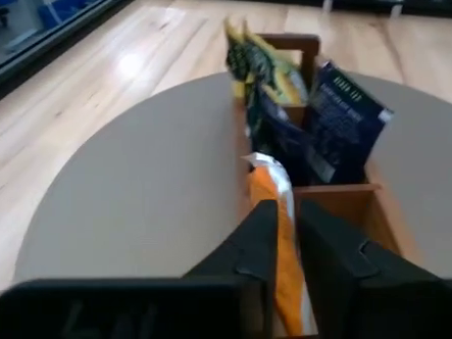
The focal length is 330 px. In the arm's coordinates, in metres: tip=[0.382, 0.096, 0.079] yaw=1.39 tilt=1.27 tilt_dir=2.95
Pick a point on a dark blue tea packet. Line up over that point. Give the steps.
Dark blue tea packet: at (345, 118)
Where the gripper would land: (276, 333)
Gap right in the picture: about 0.036 m
Gap up in the picture: about 0.080 m
Picture right, in the arm's axes = (cos(yaw), sin(yaw)) = (cos(1.39), sin(1.39)) = (0.180, 0.984)
Picture up, in the arm's axes = (-sin(yaw), cos(yaw)) = (-0.984, 0.180)
Move = gap right * picture right + gap up * picture up = 0.036 * (0.180, 0.984) + 0.080 * (-0.984, 0.180) = (-0.072, 0.050) m
Target = tip + move = (0.382, 0.096) + (-0.072, 0.050) = (0.310, 0.146) m
Distance to move = sqrt((-0.072)^2 + 0.050^2) = 0.088 m
Lined up before the move (within 0.02 m)? 0.088 >= 0.02, so no
